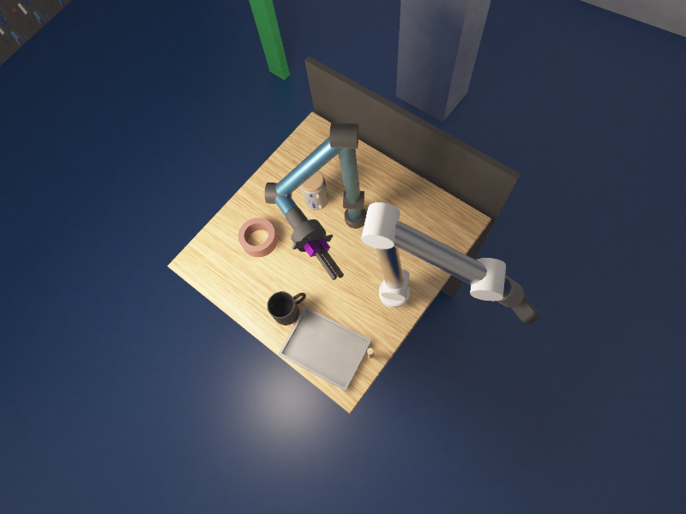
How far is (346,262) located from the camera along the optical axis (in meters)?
1.41

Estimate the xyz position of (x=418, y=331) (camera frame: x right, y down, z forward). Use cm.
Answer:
(36.7, 35.9, 222.7)

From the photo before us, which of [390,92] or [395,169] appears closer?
[395,169]

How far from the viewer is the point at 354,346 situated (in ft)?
4.29

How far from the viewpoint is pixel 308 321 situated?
4.414ft

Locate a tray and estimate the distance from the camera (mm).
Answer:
(325, 348), 1313 mm

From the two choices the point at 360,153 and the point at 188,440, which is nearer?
the point at 360,153

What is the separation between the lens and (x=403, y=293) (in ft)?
4.07

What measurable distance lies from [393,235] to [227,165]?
6.418 ft

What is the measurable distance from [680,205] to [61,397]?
3247 mm

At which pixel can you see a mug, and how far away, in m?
[284, 307], 1.366 m

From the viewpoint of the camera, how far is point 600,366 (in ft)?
6.92

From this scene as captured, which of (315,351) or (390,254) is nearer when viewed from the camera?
(390,254)

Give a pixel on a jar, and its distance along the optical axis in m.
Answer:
(315, 192), 1.376 m

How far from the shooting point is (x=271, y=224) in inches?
55.95

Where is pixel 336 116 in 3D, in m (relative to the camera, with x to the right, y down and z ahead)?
(-0.022, -0.487, 1.588)

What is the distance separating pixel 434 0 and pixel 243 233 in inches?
55.74

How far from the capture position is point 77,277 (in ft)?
8.06

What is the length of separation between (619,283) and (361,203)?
161.9 centimetres

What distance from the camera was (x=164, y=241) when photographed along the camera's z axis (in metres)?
2.50
